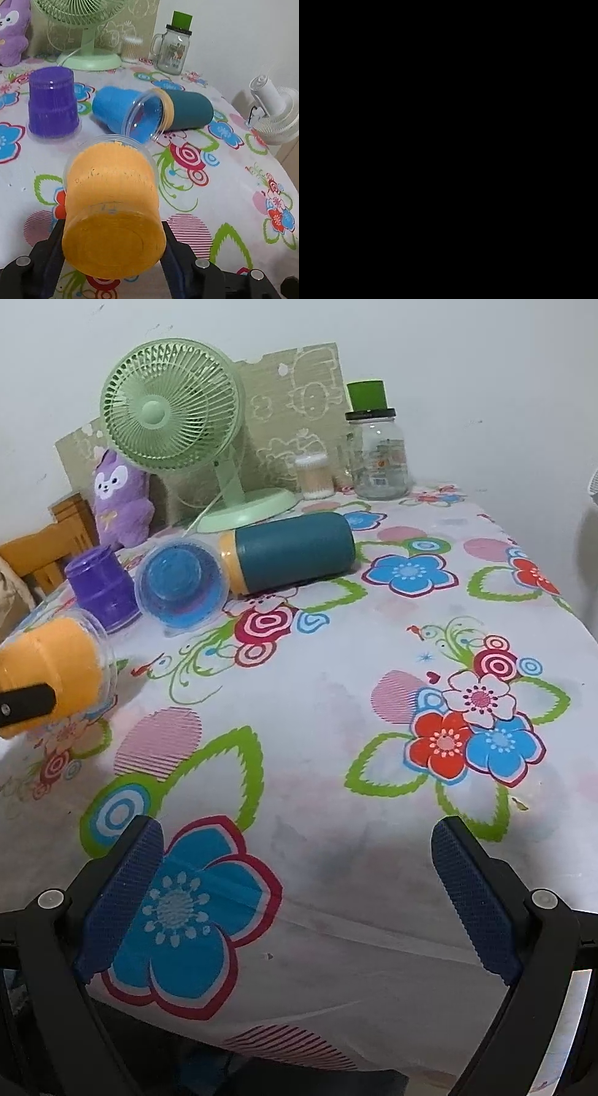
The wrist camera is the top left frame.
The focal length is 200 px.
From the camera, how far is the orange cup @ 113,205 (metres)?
0.083 metres.
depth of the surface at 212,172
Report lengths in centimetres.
25.9 centimetres.
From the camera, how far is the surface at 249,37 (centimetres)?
64.2 centimetres.
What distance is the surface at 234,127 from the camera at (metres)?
0.388 metres.
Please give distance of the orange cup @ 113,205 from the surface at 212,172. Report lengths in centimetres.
20.4 centimetres.
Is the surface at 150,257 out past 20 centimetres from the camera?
No.
